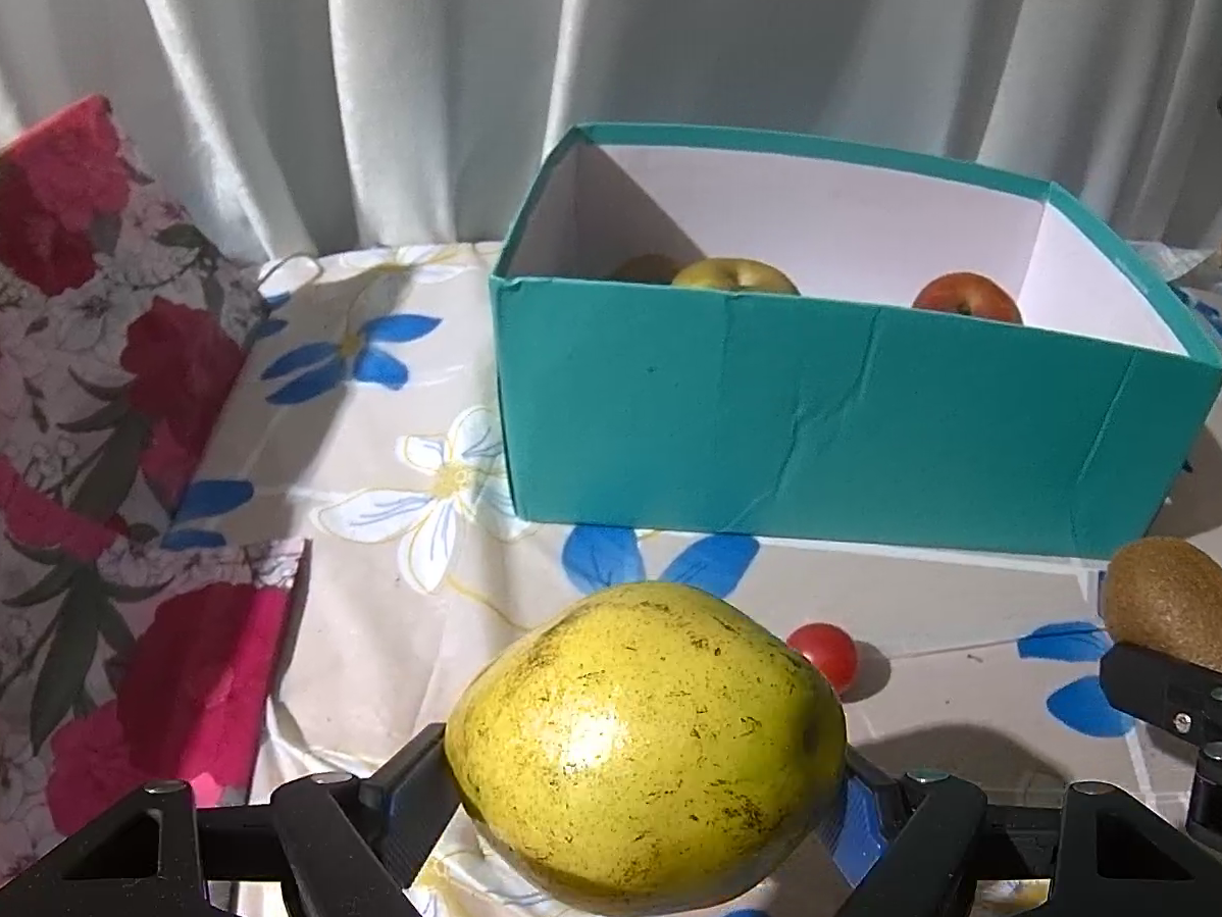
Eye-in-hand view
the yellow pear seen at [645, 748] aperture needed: 5.3 cm.
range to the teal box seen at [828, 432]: 26.5 cm.
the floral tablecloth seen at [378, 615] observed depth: 27.8 cm.
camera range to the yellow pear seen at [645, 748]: 10.1 cm.
